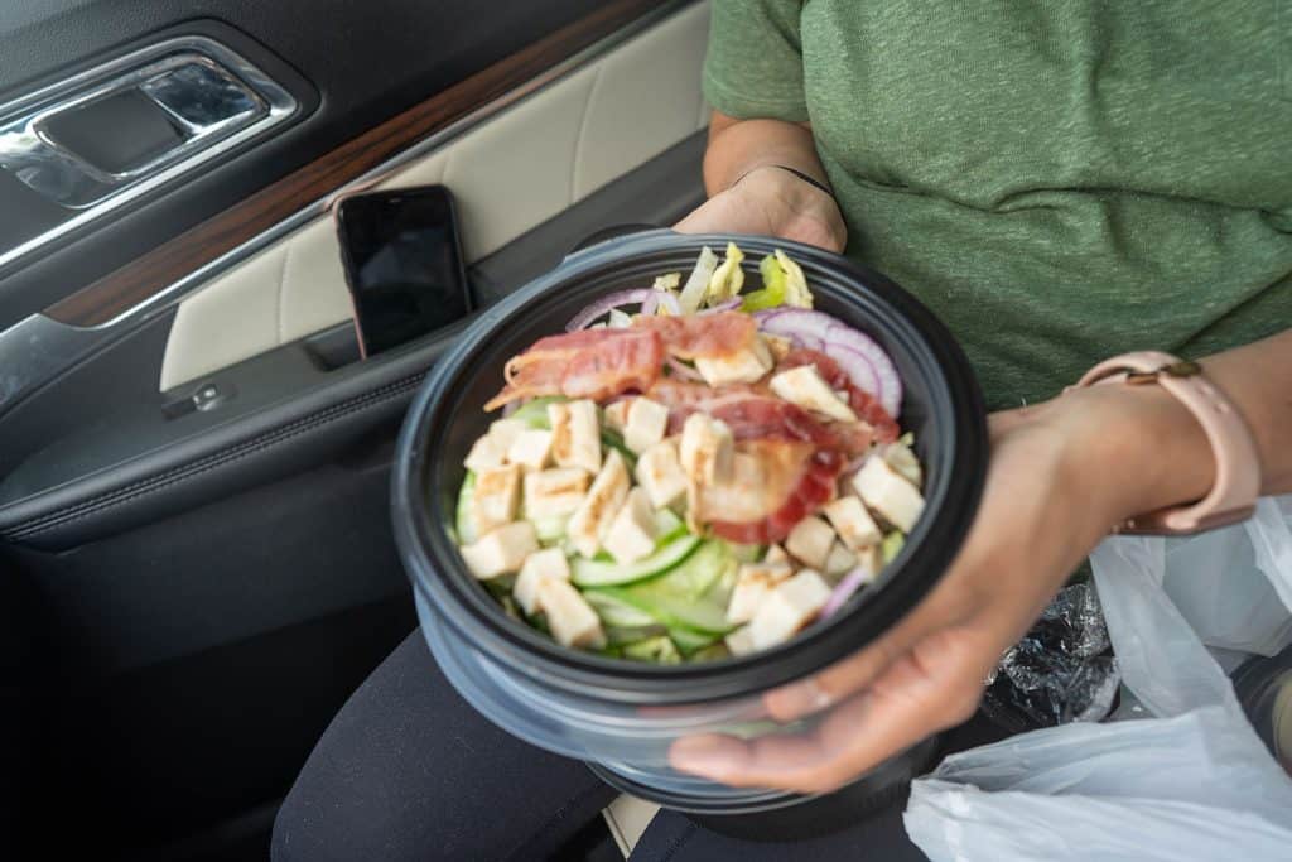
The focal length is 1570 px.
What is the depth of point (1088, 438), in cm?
55.7
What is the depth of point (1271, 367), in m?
0.60
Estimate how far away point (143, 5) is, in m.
0.77
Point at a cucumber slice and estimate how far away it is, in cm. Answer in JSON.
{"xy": [632, 571], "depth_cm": 53.5}
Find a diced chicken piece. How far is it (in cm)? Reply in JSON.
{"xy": [598, 505], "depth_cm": 54.1}
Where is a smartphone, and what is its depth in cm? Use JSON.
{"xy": [400, 264], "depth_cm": 86.8}
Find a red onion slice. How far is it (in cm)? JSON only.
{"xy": [840, 351], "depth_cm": 58.6}
